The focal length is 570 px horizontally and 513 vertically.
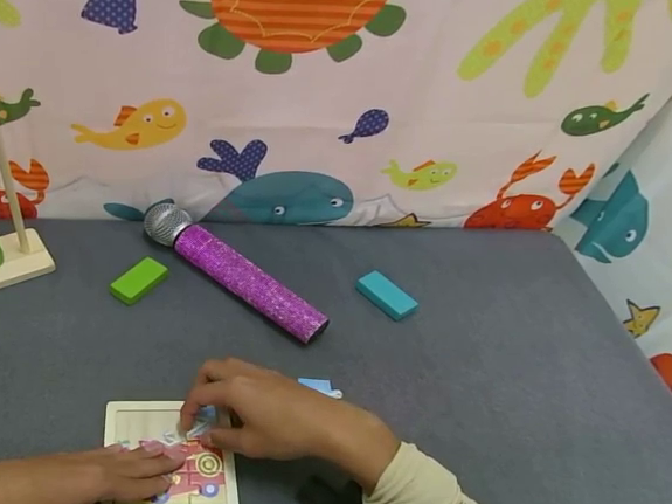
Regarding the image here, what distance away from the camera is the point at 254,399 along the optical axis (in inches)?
16.69

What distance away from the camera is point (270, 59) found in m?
0.53

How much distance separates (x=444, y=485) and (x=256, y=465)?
0.15 metres

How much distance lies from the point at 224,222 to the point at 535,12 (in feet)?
1.21

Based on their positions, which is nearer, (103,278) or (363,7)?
(363,7)

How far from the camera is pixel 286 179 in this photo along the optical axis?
0.65 m

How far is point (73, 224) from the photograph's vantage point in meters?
0.61

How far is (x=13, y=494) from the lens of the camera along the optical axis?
317mm

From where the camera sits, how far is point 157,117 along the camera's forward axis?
0.54 metres

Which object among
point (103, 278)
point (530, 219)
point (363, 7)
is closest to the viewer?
point (363, 7)

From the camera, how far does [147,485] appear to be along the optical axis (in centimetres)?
41.3

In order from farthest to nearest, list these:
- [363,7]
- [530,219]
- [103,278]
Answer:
[530,219] > [103,278] > [363,7]

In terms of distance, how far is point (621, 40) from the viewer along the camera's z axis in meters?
0.62

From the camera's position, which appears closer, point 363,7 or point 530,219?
point 363,7

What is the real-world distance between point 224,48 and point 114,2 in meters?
0.11

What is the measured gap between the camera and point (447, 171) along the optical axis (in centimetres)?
68.2

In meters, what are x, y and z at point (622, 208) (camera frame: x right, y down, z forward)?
(0.331, -0.057, 0.797)

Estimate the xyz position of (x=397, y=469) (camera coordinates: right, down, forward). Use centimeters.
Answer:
(3.9, 16.1, 39.8)

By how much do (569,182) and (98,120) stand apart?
55.1cm

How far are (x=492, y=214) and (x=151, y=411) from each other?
0.50m

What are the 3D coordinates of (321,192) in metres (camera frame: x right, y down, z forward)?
(-0.018, -0.075, 0.663)

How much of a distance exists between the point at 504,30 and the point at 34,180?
0.49 metres

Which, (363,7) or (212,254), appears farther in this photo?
(212,254)
